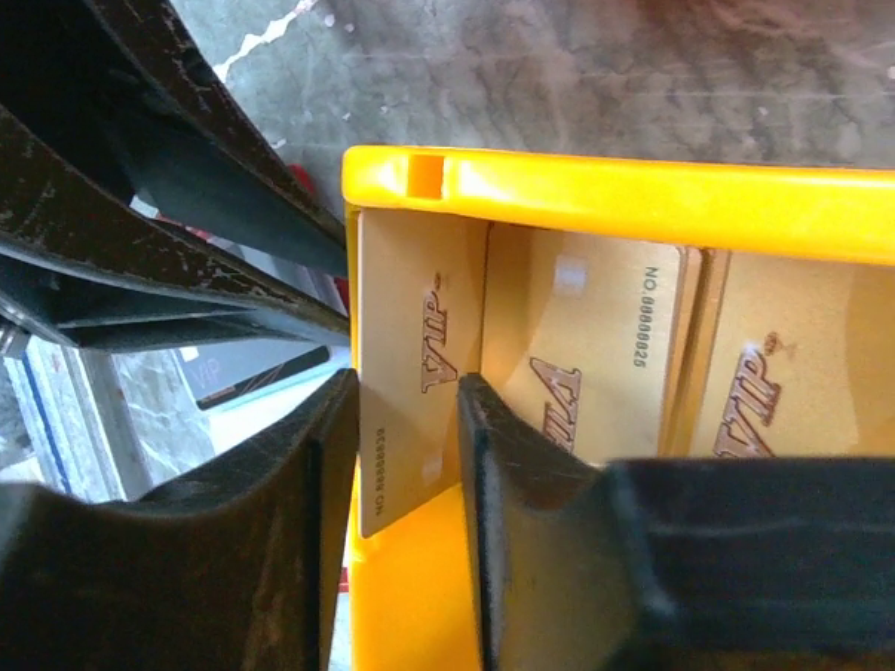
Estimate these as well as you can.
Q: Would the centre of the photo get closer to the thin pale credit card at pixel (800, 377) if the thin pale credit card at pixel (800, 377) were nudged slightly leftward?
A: yes
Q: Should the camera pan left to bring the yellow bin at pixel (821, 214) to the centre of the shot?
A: no
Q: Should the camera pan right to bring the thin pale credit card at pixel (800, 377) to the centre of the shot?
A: yes
